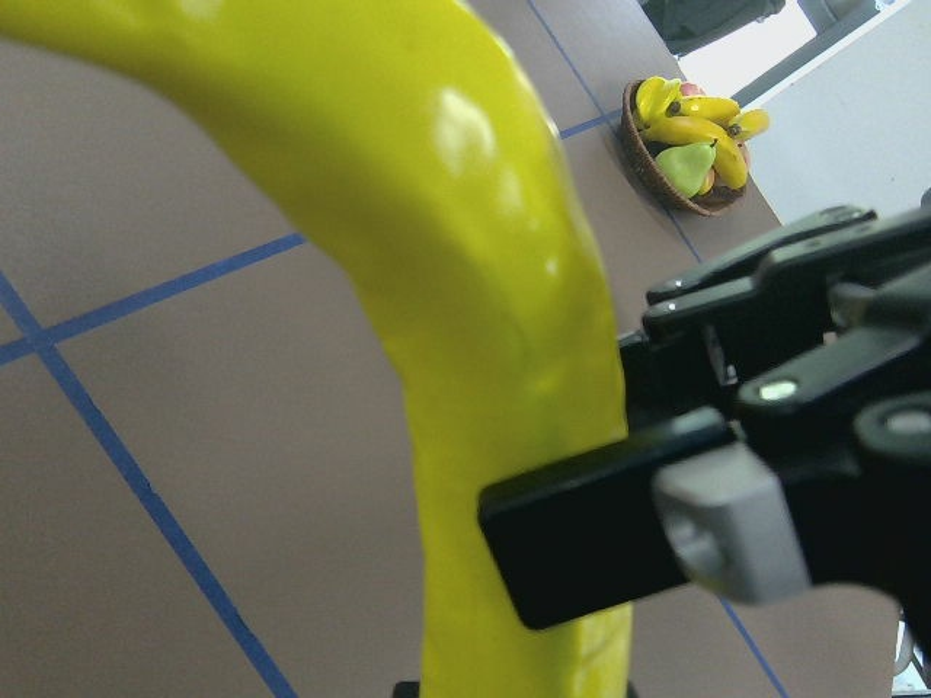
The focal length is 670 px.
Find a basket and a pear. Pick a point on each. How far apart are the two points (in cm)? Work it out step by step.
Basket: at (719, 199), depth ~ 101.7 cm
Pear: at (684, 163), depth ~ 91.9 cm
Offset across the image ~ 8.9 cm
Depth offset = 101.7 - 91.9 = 9.8 cm
Straight-line distance = sqrt(offset across the image**2 + depth offset**2) = sqrt(8.9**2 + 9.8**2) = 13.2 cm
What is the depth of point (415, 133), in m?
0.100
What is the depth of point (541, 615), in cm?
9.8
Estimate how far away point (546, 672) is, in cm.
12.5
